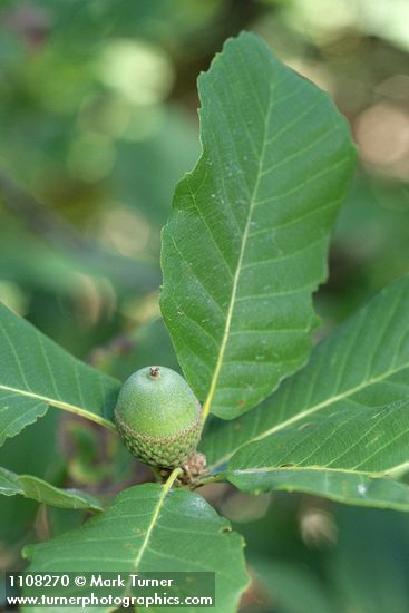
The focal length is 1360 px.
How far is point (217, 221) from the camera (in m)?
0.312
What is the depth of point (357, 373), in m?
0.334
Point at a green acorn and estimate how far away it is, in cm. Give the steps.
Pixel: (158, 417)
Edges: (144, 368), (173, 466)
Span in the image = sqrt((173 - 144)^2 + (466 - 368)^2) = 102 px
True span: about 2.2 cm
Depth = focal length * true span / span in the image = 1360 * 2.2 / 102 = 29.3 cm
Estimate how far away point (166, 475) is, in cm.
30.8
